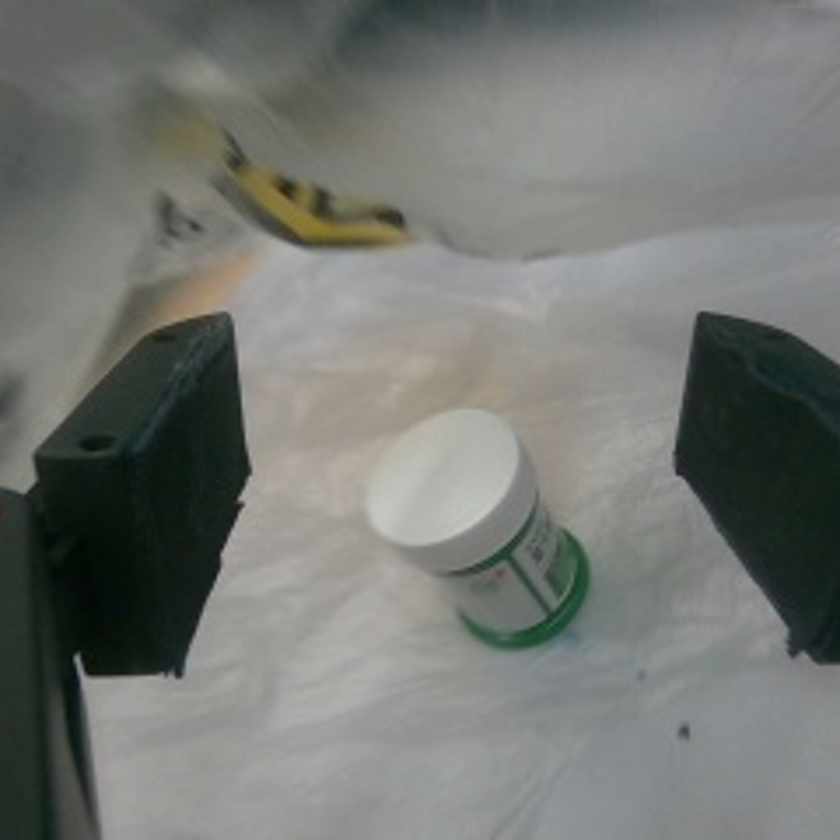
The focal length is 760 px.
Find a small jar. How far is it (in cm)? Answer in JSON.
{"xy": [456, 512], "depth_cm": 17.0}
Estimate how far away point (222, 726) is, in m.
0.228
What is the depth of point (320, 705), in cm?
21.7
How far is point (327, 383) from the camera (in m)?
0.322
